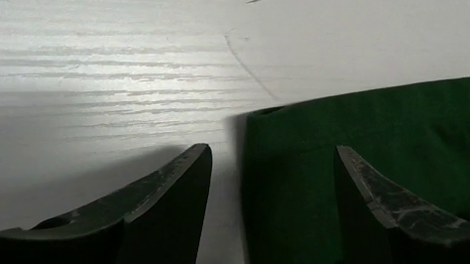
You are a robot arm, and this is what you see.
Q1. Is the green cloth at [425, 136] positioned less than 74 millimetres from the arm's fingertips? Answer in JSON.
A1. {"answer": false}

